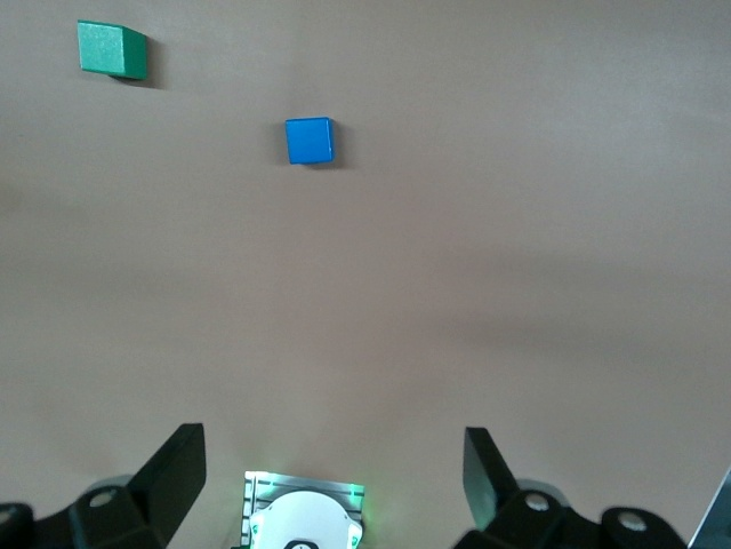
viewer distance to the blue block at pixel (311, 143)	20.0 inches.
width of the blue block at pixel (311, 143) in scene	2.1 inches.
